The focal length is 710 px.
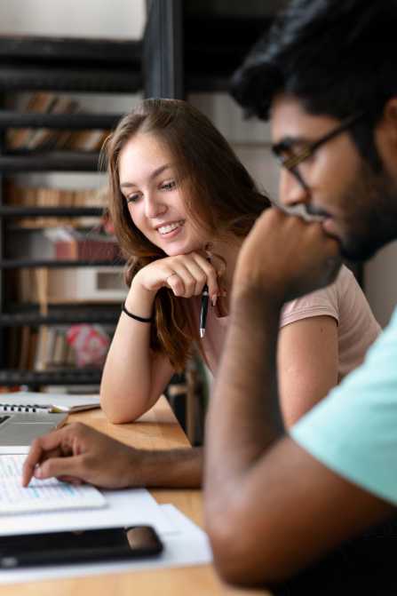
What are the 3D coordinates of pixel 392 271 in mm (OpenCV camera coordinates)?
(1149, -158, 4191)

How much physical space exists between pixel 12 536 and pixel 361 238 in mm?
534

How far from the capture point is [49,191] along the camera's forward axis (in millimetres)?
4676

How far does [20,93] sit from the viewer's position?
4781mm

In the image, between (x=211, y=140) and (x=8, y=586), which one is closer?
(x=8, y=586)

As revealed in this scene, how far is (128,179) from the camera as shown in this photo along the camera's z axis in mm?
1665

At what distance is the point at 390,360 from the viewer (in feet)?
2.29

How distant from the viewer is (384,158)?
2.50 feet

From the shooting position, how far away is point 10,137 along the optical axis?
4562 millimetres

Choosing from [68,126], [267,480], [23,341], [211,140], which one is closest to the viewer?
[267,480]

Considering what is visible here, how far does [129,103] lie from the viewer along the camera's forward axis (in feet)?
16.1

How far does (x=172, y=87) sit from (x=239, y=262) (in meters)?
2.13

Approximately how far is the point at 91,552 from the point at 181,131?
3.71 feet

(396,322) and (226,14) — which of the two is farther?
(226,14)

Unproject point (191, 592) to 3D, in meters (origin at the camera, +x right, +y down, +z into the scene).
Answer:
(-0.01, 0.28, 0.68)

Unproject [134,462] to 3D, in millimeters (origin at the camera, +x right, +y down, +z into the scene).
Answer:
(-94, 242, 1039)

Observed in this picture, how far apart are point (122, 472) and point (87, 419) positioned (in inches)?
25.4

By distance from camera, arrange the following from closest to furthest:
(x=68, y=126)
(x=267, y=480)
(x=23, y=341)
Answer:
(x=267, y=480) → (x=68, y=126) → (x=23, y=341)

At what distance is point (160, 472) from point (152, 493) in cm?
3

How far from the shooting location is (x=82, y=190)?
187 inches

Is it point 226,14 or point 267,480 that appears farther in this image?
point 226,14

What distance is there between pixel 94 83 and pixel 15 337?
5.65 feet

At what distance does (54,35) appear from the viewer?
443 cm
